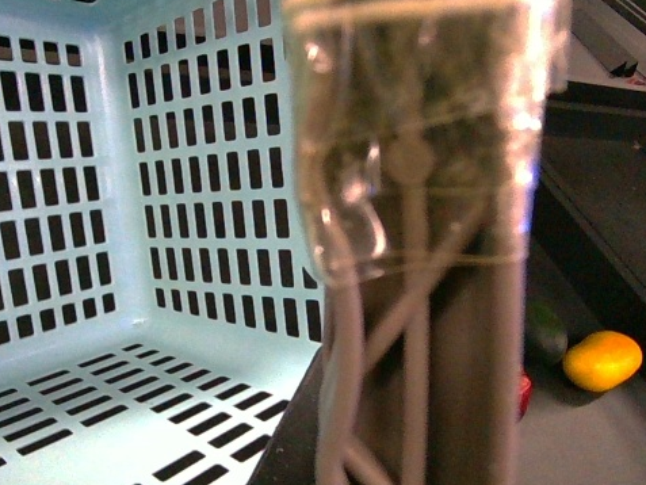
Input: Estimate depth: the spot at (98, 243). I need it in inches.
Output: Estimated at 13.4 in.
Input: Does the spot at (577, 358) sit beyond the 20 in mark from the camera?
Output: Yes.
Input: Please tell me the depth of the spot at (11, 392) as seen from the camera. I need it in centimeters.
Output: It's about 29.0 cm away.
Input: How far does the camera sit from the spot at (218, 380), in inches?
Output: Its depth is about 11.8 in.
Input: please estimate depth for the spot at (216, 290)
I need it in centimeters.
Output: Close to 33.0 cm.
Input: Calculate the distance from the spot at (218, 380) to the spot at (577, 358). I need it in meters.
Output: The distance is about 0.579 m.
